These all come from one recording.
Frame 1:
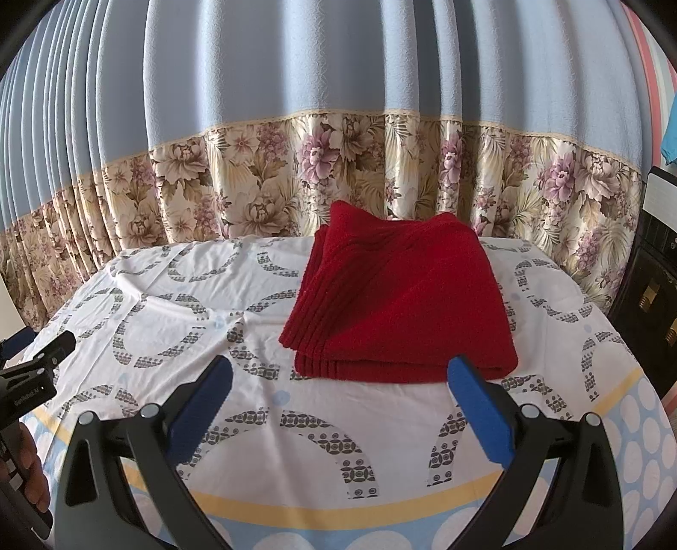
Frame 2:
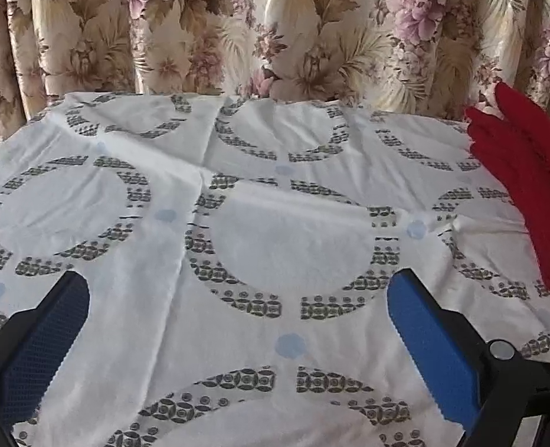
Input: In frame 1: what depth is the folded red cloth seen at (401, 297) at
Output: 227 mm
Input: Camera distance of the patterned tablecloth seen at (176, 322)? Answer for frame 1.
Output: 304 mm
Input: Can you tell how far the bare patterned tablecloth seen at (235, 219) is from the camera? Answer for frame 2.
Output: 294 mm
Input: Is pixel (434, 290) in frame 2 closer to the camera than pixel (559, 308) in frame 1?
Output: Yes
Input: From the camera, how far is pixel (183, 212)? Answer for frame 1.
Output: 669 mm
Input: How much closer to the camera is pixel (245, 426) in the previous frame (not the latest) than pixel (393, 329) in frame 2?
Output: 34 mm
